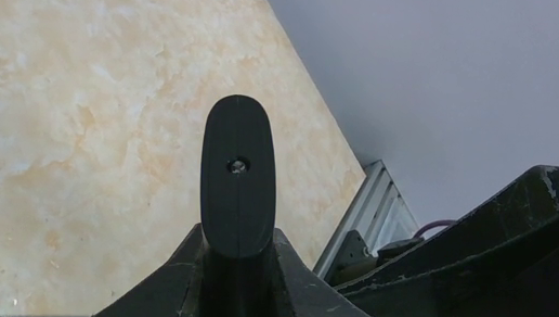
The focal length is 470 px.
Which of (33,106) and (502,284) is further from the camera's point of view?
(33,106)

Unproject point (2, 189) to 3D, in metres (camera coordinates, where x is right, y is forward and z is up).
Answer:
(-0.190, 0.304, -0.021)

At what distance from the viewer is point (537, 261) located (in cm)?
17.4

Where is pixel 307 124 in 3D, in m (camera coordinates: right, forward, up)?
(0.038, 0.690, 0.049)

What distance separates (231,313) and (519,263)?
0.122m

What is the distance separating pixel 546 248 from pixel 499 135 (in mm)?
633

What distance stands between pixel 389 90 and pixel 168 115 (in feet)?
1.433

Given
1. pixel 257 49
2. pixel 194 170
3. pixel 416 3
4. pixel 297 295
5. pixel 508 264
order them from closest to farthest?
pixel 297 295 < pixel 508 264 < pixel 194 170 < pixel 257 49 < pixel 416 3

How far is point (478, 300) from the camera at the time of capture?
0.199m

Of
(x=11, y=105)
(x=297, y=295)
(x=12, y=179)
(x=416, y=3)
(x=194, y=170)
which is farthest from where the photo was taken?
(x=416, y=3)

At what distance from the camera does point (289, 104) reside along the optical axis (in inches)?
26.31

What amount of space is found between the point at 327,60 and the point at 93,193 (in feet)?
1.740

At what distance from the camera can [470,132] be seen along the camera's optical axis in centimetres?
76.5

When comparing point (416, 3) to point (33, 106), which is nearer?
point (33, 106)

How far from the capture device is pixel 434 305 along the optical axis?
0.203m

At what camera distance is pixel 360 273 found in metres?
0.569

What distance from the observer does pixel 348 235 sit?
25.78 inches

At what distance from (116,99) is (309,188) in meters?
0.298

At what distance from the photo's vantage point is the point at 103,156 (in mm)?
382

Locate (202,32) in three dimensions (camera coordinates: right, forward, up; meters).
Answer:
(-0.094, 0.562, 0.151)

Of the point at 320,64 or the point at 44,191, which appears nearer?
the point at 44,191

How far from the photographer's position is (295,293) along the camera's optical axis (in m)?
0.095

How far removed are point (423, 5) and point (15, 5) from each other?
21.86 inches
